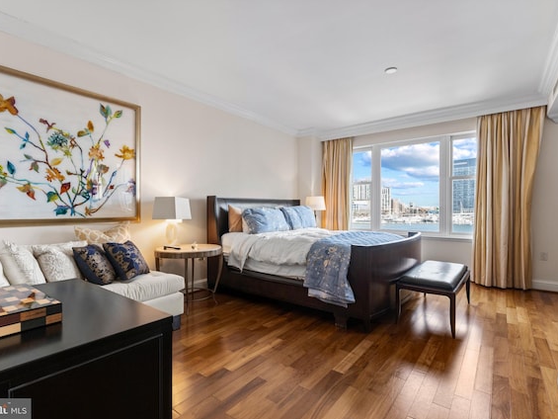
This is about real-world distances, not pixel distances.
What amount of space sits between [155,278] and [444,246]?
4.30m

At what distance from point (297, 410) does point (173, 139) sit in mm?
3184

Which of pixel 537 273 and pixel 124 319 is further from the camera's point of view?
pixel 537 273

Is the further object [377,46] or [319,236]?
[319,236]

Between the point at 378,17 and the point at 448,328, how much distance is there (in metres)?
2.74

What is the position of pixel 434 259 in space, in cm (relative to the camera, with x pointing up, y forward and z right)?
(-81, 489, 250)

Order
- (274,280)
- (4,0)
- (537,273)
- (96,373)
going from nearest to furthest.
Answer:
(96,373) → (4,0) → (274,280) → (537,273)

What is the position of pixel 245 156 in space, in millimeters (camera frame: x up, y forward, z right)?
(833, 4770, -530)

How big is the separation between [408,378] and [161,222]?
2.95 meters

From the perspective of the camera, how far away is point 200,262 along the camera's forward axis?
4028mm

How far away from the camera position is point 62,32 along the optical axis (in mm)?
2620

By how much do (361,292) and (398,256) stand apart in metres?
0.68

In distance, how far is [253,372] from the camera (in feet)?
6.70

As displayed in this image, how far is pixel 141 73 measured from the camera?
3.34 m

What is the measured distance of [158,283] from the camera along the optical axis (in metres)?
2.57

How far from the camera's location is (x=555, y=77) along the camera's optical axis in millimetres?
3324

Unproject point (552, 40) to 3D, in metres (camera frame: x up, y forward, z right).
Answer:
(1.48, 2.64, 2.38)

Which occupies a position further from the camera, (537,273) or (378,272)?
(537,273)

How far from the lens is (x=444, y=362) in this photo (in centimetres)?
218

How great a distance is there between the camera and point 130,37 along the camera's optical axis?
2686 millimetres

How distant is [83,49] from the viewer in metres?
2.86

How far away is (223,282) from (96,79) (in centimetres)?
262

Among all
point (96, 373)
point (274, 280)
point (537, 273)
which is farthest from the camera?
point (537, 273)
